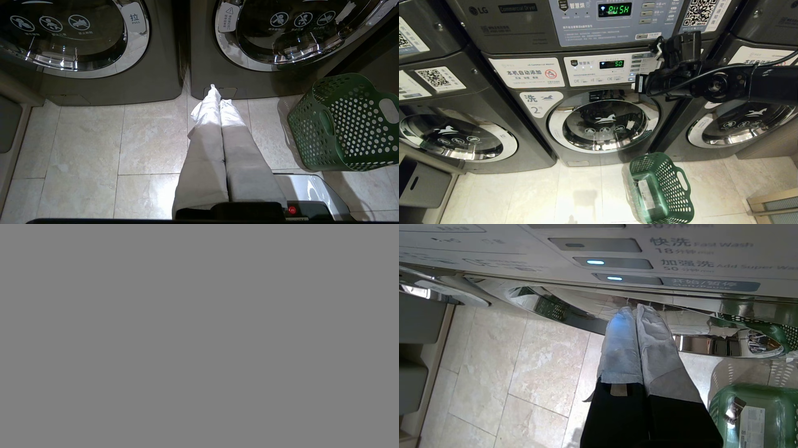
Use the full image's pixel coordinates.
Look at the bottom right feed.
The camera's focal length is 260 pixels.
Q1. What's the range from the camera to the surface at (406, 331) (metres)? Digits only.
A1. 1.3

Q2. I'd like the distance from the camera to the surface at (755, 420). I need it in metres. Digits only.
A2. 0.8

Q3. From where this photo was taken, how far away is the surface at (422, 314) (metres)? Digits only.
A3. 1.3

